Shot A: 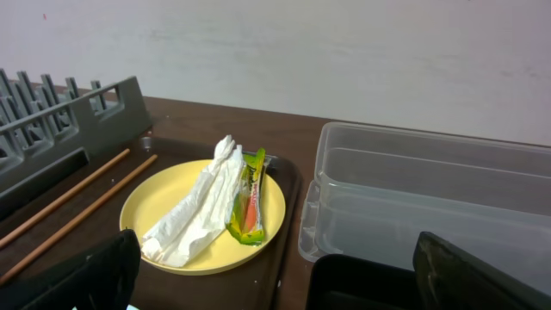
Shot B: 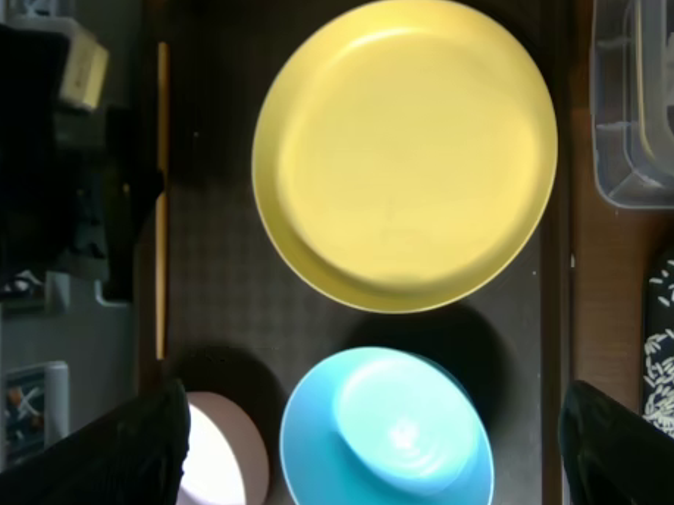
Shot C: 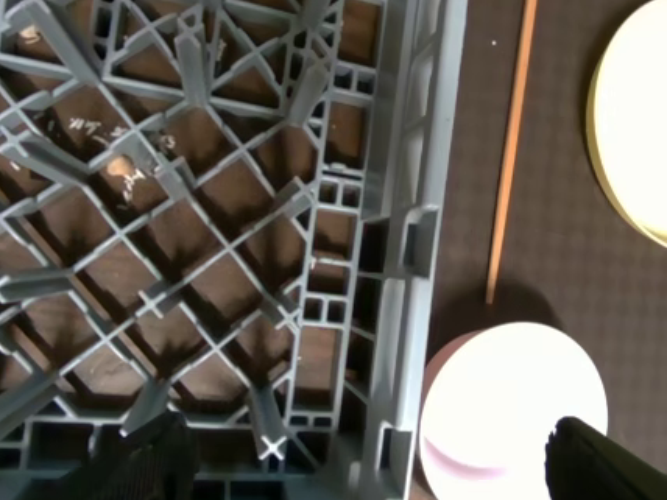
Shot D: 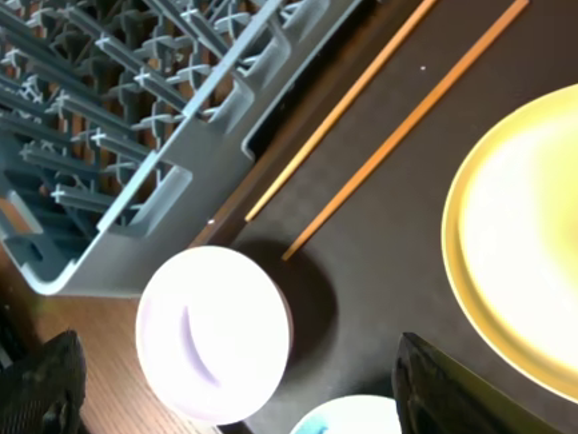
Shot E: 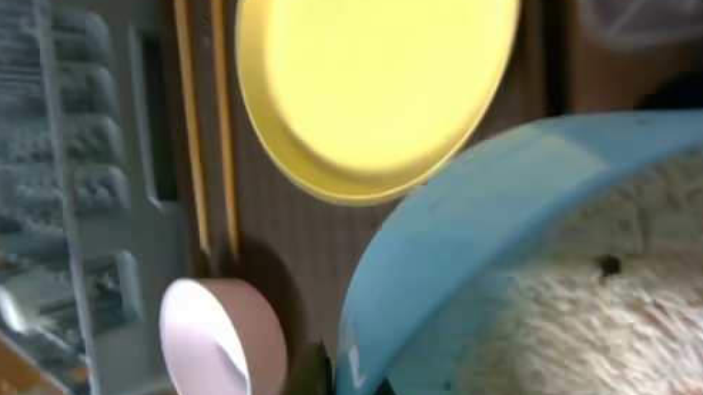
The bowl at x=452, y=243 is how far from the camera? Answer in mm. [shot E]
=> 80mm, roughly.
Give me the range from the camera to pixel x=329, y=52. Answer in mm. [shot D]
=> The depth is 324mm.
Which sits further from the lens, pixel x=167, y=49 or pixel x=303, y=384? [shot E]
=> I think pixel x=167, y=49.
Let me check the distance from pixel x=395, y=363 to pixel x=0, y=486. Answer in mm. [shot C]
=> ~189mm
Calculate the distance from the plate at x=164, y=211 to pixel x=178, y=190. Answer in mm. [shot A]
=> It's about 38mm.
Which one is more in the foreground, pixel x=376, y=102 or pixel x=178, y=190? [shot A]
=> Pixel x=178, y=190 is closer.
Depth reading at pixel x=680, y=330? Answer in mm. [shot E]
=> Roughly 117mm.
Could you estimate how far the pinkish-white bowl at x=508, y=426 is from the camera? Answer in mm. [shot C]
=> I'd estimate 321mm.
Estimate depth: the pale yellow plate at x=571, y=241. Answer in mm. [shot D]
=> Close to 277mm.
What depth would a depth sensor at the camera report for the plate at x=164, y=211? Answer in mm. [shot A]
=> 334mm.
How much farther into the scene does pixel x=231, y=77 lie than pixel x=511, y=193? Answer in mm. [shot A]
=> I'd say 279mm.
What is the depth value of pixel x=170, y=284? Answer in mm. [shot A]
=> 256mm.
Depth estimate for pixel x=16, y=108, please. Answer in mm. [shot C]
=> About 250mm.
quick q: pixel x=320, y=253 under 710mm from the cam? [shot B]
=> Yes
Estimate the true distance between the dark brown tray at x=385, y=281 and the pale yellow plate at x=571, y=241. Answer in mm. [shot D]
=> Around 110mm.
